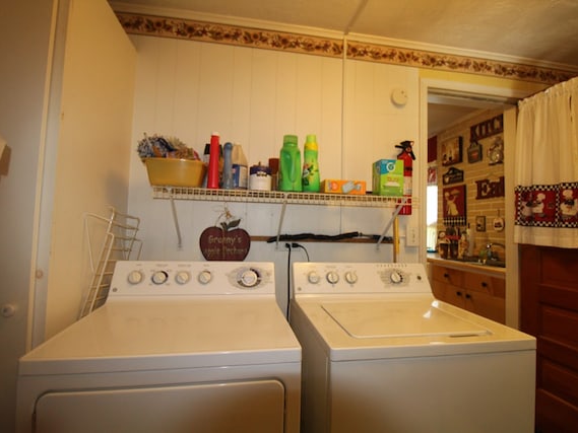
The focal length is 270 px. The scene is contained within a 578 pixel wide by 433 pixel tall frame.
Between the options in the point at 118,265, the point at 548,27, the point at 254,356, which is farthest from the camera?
the point at 548,27

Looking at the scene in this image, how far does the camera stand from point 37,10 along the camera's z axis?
0.91 metres

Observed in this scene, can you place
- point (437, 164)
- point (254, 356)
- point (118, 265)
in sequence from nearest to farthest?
point (254, 356)
point (118, 265)
point (437, 164)

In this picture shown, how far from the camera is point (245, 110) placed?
1.62m

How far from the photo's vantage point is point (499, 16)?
1.50m

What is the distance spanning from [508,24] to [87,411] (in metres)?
2.53

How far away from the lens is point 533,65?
1.90 meters

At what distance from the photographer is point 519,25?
5.10 feet

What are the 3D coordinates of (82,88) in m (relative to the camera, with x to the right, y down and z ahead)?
(-0.80, -0.50, 1.05)

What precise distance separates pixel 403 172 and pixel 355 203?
33 centimetres

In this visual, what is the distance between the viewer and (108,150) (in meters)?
1.28

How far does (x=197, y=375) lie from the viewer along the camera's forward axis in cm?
69

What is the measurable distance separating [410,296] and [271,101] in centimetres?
135

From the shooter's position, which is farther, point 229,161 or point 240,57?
point 240,57

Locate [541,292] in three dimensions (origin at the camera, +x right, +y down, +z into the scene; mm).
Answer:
(1609, 485, 1693)

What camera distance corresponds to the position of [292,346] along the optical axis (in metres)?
0.74

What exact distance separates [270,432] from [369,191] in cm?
135

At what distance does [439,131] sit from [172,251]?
11.3 ft

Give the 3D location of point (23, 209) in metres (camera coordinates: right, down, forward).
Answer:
(-0.86, -0.02, 0.88)

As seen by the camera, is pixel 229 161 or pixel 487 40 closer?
pixel 229 161

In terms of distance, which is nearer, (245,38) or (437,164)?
(245,38)

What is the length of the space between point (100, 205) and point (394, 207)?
1597 millimetres

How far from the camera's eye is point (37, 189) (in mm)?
893
